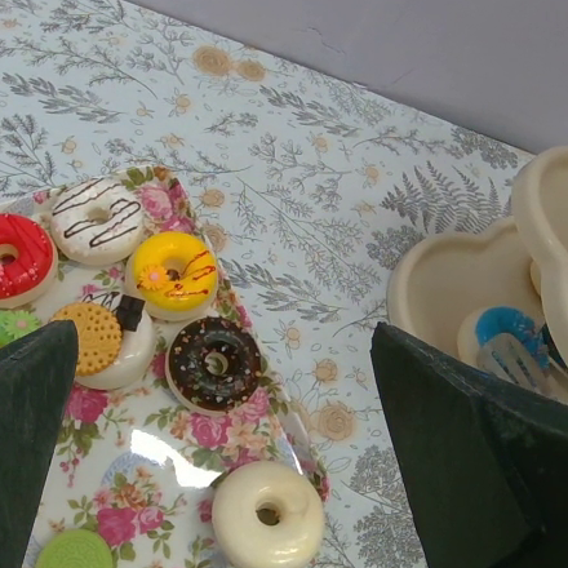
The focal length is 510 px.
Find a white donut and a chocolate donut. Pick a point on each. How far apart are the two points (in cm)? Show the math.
White donut: pixel (267, 511), depth ≈ 31.5 cm
Chocolate donut: pixel (218, 341), depth ≈ 35.4 cm
Offset across the image ≈ 10.6 cm
Depth offset = 35.4 - 31.5 = 3.9 cm
Total distance = √(offset across the image² + depth offset²) = √(10.6² + 3.9²) = 11.3 cm
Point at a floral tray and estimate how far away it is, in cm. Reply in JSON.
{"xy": [112, 486], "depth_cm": 32.7}
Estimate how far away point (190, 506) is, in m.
0.332
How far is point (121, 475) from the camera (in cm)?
33.1
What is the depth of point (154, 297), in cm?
35.6
